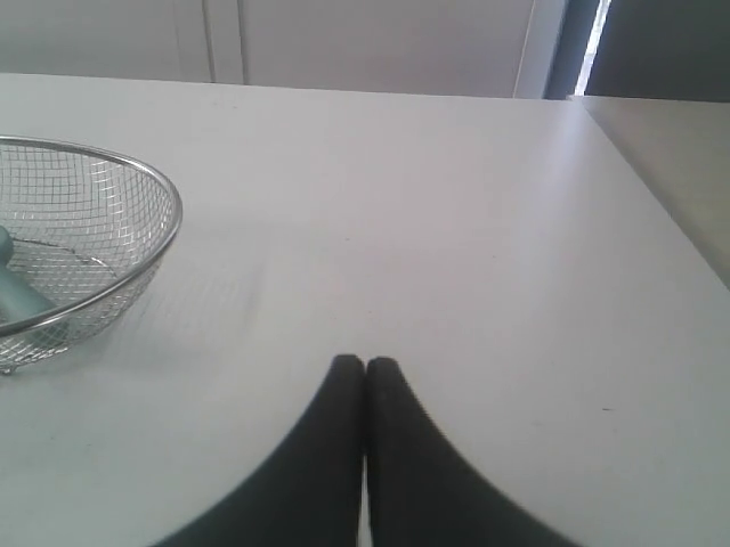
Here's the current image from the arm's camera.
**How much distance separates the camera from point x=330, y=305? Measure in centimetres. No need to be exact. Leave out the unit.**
37

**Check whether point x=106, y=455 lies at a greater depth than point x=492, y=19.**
No.

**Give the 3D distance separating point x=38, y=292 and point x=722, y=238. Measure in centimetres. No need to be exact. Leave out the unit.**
52

